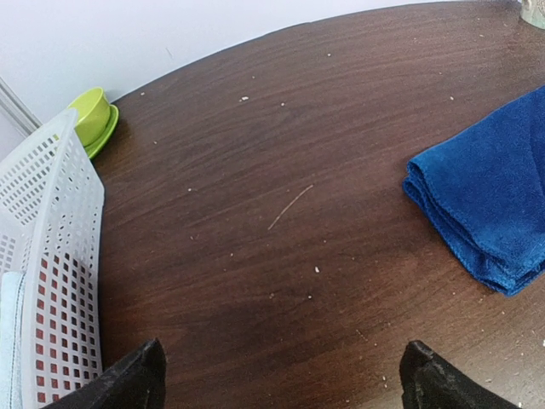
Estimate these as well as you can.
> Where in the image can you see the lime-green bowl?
(89, 115)
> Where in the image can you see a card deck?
Card deck not visible
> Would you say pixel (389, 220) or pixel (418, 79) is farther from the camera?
Pixel (418, 79)
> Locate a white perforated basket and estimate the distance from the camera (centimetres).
(51, 256), 17 centimeters
